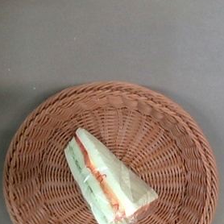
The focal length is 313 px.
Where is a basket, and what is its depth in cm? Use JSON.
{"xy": [38, 130], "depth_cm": 41.2}
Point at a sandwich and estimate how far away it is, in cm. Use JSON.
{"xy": [107, 182], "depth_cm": 37.3}
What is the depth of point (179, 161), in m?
0.46
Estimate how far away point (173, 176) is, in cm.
45.9
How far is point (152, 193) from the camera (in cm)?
44.1
